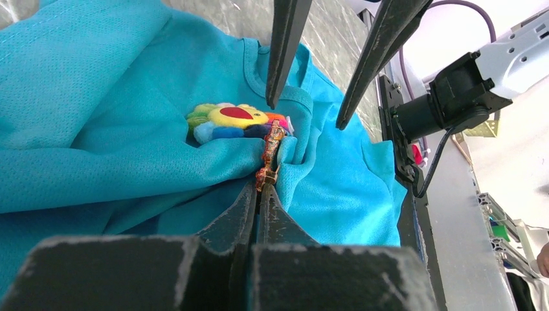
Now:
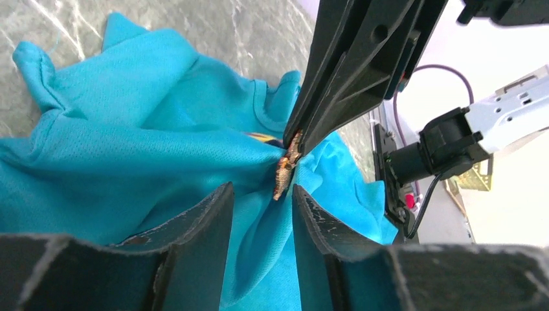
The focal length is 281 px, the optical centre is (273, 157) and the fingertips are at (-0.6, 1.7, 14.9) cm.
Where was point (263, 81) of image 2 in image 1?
[254, 40]
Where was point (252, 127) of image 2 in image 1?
[242, 95]
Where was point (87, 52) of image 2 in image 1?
[20, 15]
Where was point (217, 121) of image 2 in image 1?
[198, 92]
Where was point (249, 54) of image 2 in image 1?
[235, 5]
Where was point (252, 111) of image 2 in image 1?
[242, 76]
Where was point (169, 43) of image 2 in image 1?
[130, 0]
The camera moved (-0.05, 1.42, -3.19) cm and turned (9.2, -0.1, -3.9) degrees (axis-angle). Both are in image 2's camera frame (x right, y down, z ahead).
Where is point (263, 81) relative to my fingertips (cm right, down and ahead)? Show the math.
In image 1: (254, 40)
Lens distortion: small
Corrected for the turn = (254, 40) rotated by (-9.2, 0.1, 3.9) degrees = (262, 89)
Disparity in y = 89 − 81 = 8 px, too small to triangulate
Estimated depth ≈ 31.3 cm
Right of the camera = (x − centre x) × depth ÷ focal length = (263 − 273) × 31.3 ÷ 281 = -1.1 cm
Down from the camera = (y − centre y) × depth ÷ focal length = (81 − 157) × 31.3 ÷ 281 = -8.5 cm
From the fingertips = (right, down, depth) − fingertips = (-1.1, -8.5, 31.3) − (-0.6, 1.7, 14.9) = (-0.5, -10.2, 16.4) cm
Between the fingers? no
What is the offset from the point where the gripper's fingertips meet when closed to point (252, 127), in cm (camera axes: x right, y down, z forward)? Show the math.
In image 1: (242, 95)
Lens distortion: small
Corrected for the turn = (242, 95) rotated by (-9.2, 0.1, 3.9) degrees = (246, 139)
Disparity in y = 139 − 127 = 12 px
Pixels from centre = 139 − 157 = -18 px
Depth = (focal length × move down − pixels from centre × move ahead) ÷ disparity = (281 × 1.42 − (-18) × (-3.19)) ÷ 12 = (399.02 − 57.42) ÷ 12 = 341.6 ÷ 12 = 28.5 cm
Right of the camera = (x − centre x) × depth ÷ focal length = (252 − 273) × 28.5 ÷ 281 = -2.1 cm
Down from the camera = (y − centre y) × depth ÷ focal length = (127 − 157) × 28.5 ÷ 281 = -3.0 cm
From the fingertips = (right, down, depth) − fingertips = (-2.1, -3.0, 28.5) − (-0.6, 1.7, 14.9) = (-1.5, -4.7, 13.6) cm
Between the fingers? no
